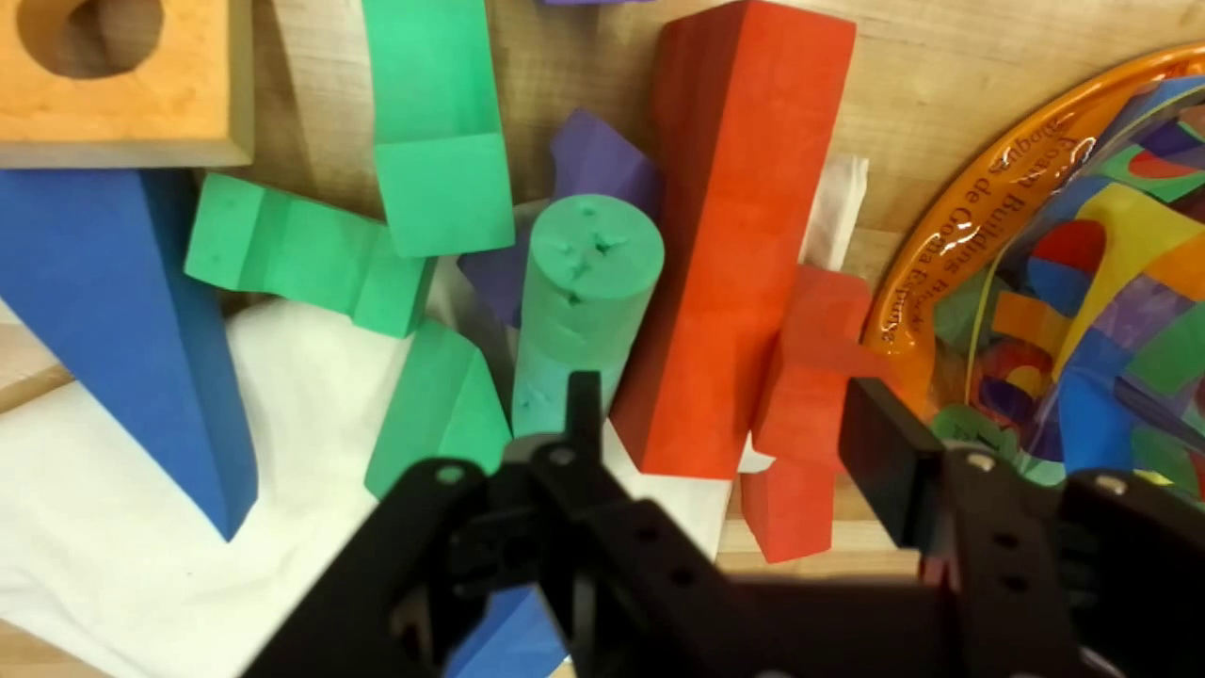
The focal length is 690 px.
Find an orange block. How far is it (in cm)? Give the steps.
Pixel: (788, 492)
Edge pixels: (742, 511), (833, 511)
Size in pixels = 833 - 742 = 91 px
Real size ≈ 4.9 cm
Depth = focal length × real size / size in pixels = 690 × 4.9 / 91 = 37.2 cm
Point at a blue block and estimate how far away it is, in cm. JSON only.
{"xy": [98, 288], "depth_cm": 22.2}
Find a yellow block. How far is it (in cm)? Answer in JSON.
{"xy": [161, 116], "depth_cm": 19.5}
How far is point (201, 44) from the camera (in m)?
0.199
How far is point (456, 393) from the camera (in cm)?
25.2
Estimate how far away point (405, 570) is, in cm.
9.1
